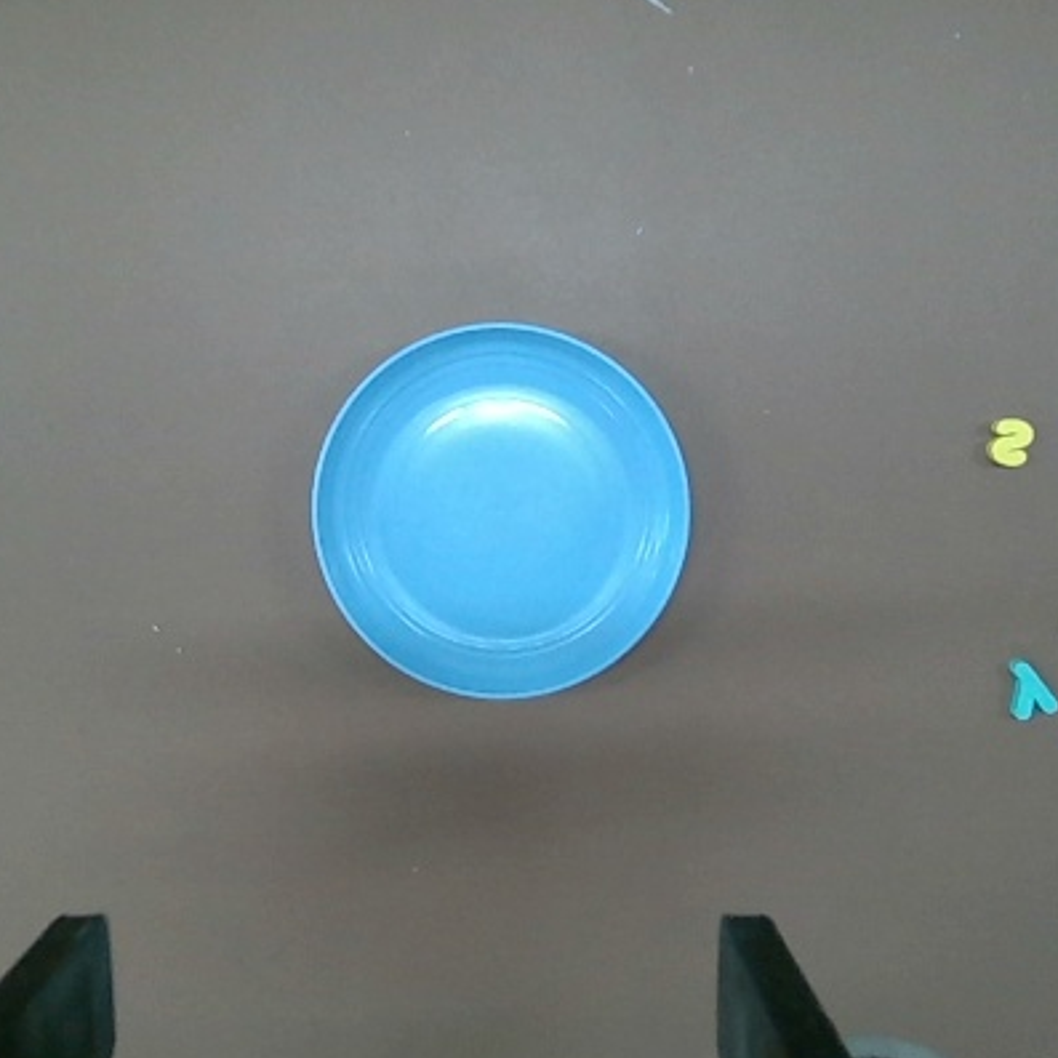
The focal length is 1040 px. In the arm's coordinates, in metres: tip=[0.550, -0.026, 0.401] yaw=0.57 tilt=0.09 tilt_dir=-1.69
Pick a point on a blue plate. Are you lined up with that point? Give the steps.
Blue plate: pixel (502, 481)
Spot straight below the gripper: (508, 542)
Gap right in the picture ≈ -0.004 m
Gap up in the picture ≈ 0.033 m
Picture right, in the arm's axes = (cos(yaw), sin(yaw)) = (cos(0.57), sin(0.57)) = (0.842, 0.540)
Picture up, in the arm's axes = (-sin(yaw), cos(yaw)) = (-0.540, 0.842)
Move = gap right * picture right + gap up * picture up = -0.004 * (0.842, 0.540) + 0.033 * (-0.540, 0.842) = (-0.021, 0.026) m
Goal = tip + move = (0.550, -0.026) + (-0.021, 0.026) = (0.529, 0.000) m
Distance to move = sqrt((-0.021)^2 + 0.026^2) = 0.033 m
Lined up (within 0.02 m)? 0.033 >= 0.02, so no
